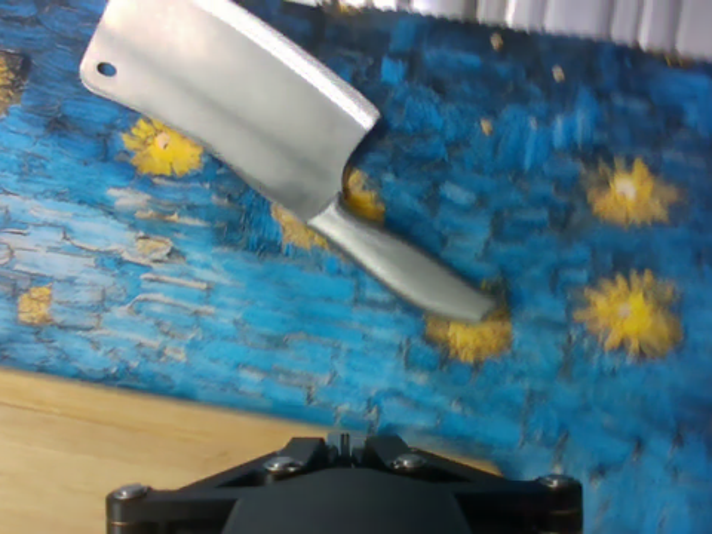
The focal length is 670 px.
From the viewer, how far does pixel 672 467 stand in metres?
0.400

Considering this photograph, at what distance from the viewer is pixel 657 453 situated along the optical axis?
1.311 feet

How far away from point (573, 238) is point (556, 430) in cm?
11.5

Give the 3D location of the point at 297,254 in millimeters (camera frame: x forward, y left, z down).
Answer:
(401, 35, -8)

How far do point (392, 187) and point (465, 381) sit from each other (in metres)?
0.124

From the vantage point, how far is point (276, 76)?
15.43 inches

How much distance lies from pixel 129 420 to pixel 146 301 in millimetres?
69

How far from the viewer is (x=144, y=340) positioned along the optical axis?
1.316 feet

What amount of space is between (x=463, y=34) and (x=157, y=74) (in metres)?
0.181

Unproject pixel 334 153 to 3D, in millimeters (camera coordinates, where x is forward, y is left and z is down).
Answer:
(392, 13, -67)

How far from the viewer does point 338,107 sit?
39.1 centimetres

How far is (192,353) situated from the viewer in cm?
40.1

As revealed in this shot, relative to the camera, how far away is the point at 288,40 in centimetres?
39.3

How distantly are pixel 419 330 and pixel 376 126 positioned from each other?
4.88 inches

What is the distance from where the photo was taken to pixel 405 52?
0.396 metres

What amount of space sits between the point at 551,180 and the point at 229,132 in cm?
19.2

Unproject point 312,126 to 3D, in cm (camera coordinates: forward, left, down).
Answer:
(39.2, 2.6, -8.2)

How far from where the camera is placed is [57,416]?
0.388 metres
